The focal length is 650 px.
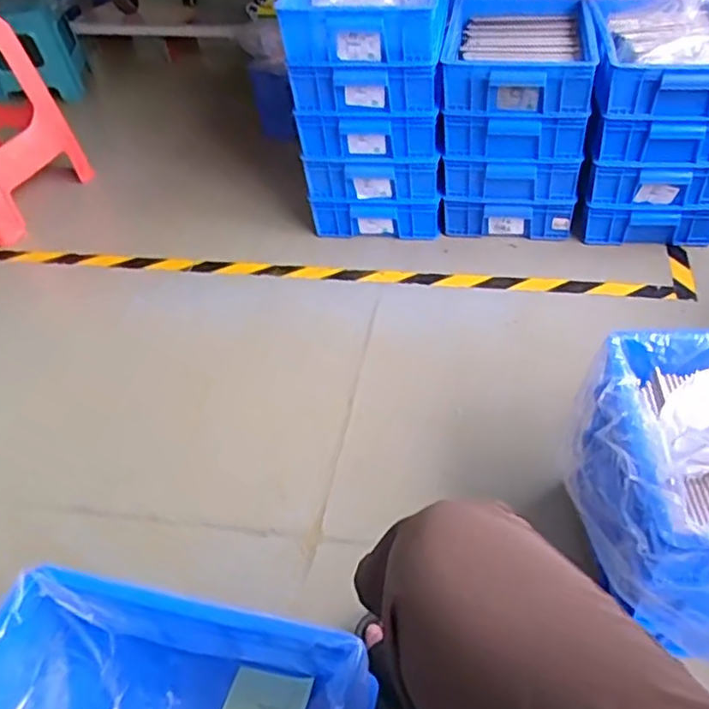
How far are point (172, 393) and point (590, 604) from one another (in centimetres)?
82.7

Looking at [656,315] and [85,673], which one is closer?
[85,673]

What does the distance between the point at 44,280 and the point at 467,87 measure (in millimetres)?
952

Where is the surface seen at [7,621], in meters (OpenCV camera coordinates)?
(-0.362, 0.280, 0.762)

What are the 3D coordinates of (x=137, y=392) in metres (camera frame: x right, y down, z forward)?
(-0.340, 0.056, 1.106)

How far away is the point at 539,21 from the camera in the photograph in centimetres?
134.9

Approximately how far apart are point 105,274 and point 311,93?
57.8cm

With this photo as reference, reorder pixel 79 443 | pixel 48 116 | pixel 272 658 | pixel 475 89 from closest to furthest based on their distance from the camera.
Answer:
pixel 272 658
pixel 79 443
pixel 475 89
pixel 48 116

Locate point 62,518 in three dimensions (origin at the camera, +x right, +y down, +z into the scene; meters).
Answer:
(-0.443, 0.250, 1.094)

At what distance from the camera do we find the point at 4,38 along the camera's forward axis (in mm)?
1489

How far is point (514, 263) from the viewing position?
1375 millimetres

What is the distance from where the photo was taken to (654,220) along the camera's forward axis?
132.3cm

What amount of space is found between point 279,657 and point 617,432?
44.8 cm

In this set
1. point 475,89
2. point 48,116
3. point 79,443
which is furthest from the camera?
point 48,116

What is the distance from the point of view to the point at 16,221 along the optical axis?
160.1cm

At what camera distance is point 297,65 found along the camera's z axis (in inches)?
48.45

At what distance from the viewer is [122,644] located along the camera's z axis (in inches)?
32.33

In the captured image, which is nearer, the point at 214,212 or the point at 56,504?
the point at 56,504

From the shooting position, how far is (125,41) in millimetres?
2199

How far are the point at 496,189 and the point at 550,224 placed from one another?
0.150 metres

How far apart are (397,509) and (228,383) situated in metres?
0.375

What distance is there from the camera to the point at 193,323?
1233 millimetres

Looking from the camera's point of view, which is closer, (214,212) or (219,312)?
(219,312)
